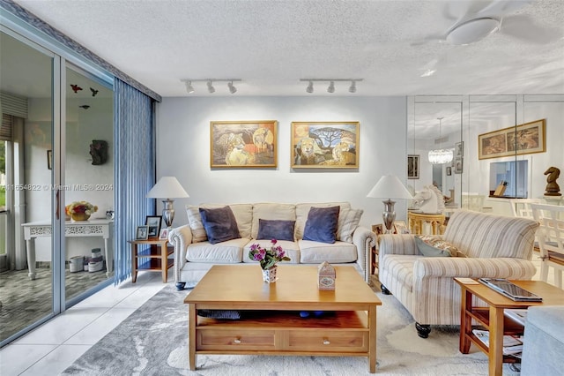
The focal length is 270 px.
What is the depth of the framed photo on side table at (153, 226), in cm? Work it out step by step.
Endpoints: (153, 215), (153, 237)
True size: about 29.2 cm
Size in the image = 237 - 215 = 22 px
Depth = focal length * true size / size in the image = 270 * 29.2 / 22 = 358.4 cm
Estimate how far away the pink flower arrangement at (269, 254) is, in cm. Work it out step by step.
Endpoints: (251, 259), (282, 247)
True size: about 25.8 cm
Size in the image = sqrt((282 - 251)^2 + (259 - 247)^2) = 33 px
Depth = focal length * true size / size in the image = 270 * 25.8 / 33 = 211.1 cm
